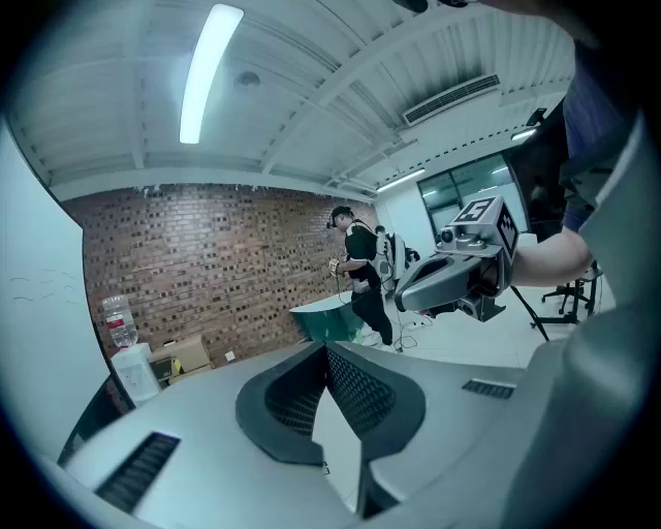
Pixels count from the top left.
Is the spot at pixel [411, 225] nearer to the camera than the spot at pixel [191, 340], or the other way round? Use a full sentence.
Answer:
Of the spot at pixel [411, 225] and the spot at pixel [191, 340], the one nearer the lens is the spot at pixel [191, 340].
Say how far the spot at pixel [399, 210] is from the brick wall seen at [206, 258]. Use a full sentence.
Answer:
The distance separating the spot at pixel [399, 210] and the brick wall seen at [206, 258] is roughly 4.14 metres.
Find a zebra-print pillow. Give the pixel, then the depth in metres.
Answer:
I can't spot any zebra-print pillow.
